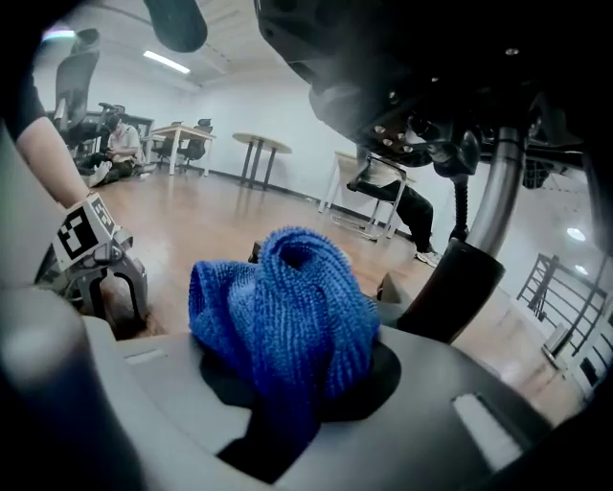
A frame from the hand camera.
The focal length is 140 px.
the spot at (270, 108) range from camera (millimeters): 2153
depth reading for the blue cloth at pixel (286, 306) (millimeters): 49
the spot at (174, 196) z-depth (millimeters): 798
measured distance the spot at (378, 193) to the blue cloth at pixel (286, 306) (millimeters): 1300
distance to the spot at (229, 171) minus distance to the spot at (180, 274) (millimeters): 2228
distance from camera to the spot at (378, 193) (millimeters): 1106
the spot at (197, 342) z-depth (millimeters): 44
